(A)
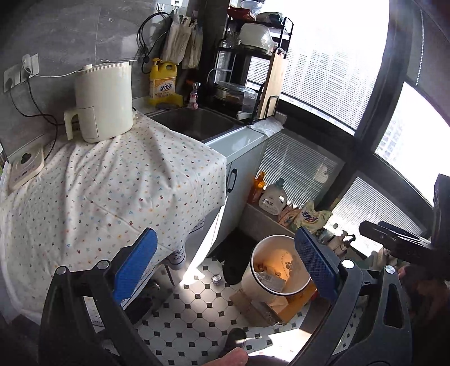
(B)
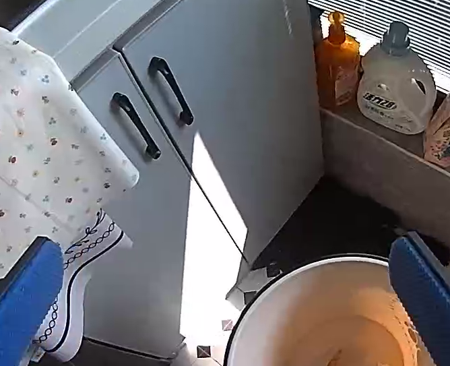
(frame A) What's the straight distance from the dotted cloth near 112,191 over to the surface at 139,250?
About 32.3 centimeters.

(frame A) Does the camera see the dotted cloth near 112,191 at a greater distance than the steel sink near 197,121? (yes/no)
No.

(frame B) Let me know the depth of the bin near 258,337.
About 45.0 centimeters.

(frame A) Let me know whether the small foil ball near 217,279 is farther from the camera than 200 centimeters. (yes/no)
No.

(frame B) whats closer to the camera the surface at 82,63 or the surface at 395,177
The surface at 82,63.

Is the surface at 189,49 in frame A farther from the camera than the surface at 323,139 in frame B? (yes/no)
No.

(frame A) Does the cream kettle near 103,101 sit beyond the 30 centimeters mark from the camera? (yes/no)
Yes.

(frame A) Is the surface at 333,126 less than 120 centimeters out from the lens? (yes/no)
Yes.

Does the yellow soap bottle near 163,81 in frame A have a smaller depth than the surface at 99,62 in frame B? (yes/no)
No.

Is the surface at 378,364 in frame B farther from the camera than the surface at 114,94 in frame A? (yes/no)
Yes.

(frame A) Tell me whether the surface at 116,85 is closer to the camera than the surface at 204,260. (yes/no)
Yes.

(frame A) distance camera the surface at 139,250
About 8.6 centimeters.

